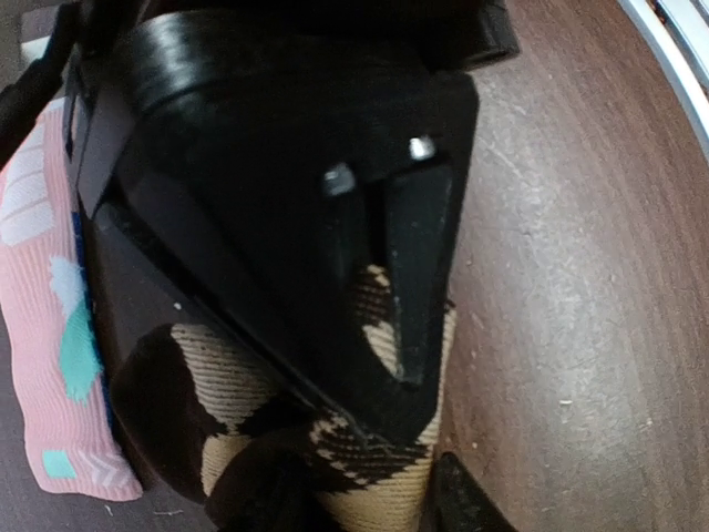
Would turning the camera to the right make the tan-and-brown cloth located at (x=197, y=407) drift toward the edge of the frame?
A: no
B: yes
B
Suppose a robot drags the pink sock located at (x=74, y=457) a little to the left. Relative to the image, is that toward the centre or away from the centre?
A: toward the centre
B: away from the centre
B
